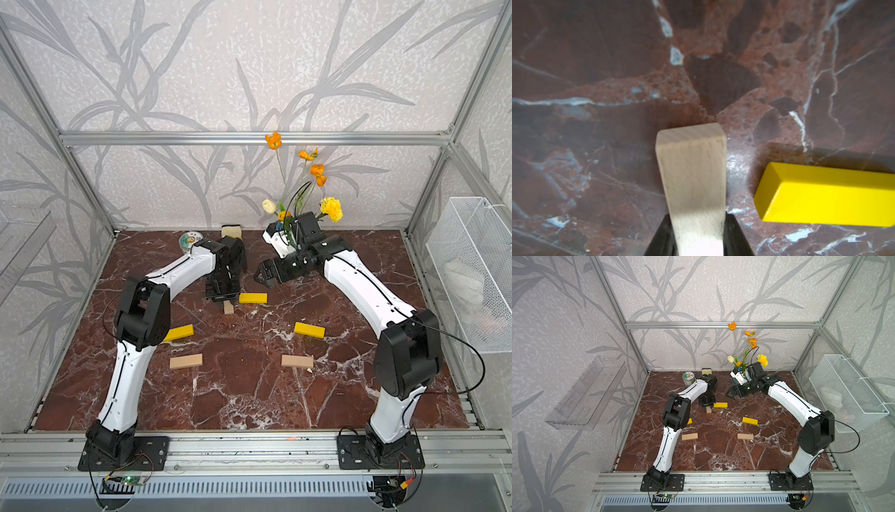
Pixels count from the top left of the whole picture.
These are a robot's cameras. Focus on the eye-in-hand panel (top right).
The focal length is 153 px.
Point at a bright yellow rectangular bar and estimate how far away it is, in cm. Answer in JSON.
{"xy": [832, 197], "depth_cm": 8.1}
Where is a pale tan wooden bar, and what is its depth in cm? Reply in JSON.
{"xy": [692, 169], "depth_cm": 6.6}
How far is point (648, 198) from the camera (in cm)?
9.4
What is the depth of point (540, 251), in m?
0.110
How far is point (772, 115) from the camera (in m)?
0.075
